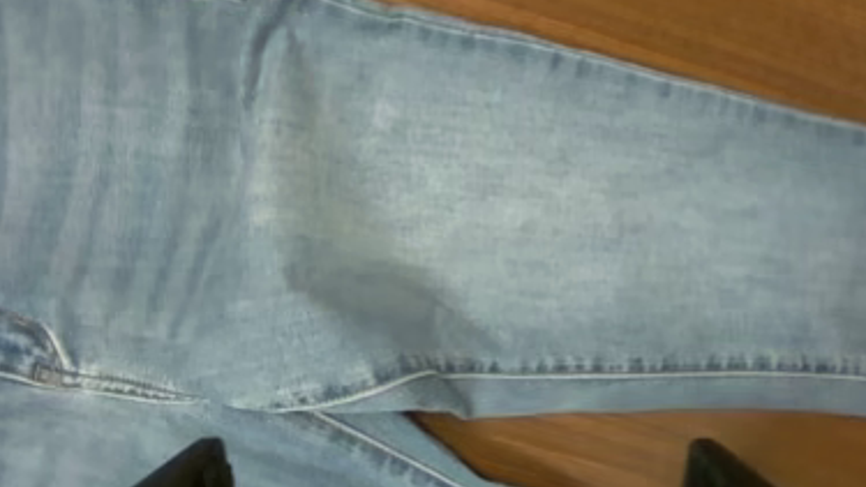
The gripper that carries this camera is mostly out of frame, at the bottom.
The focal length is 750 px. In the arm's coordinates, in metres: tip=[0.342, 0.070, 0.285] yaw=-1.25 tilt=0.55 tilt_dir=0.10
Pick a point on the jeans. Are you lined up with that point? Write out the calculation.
Jeans: at (414, 211)
Going straight down, the gripper lands at: (385, 323)
Offset right in the image ≈ 0.014 m
Offset up in the image ≈ 0.059 m
Image right, in the arm's axes = (cos(yaw), sin(yaw)) = (cos(-1.25), sin(-1.25)) = (0.315, -0.949)
Image up, in the arm's axes = (-sin(yaw), cos(yaw)) = (0.949, 0.315)
Move = offset right * image right + offset up * image up = 0.014 * (0.315, -0.949) + 0.059 * (0.949, 0.315) = (0.060, 0.005) m
New position = tip + move = (0.342, 0.070) + (0.060, 0.005) = (0.402, 0.075) m
Length of the move = sqrt(0.060^2 + 0.005^2) = 0.060 m
Lined up (within 0.02 m)? 0.060 >= 0.02, so no
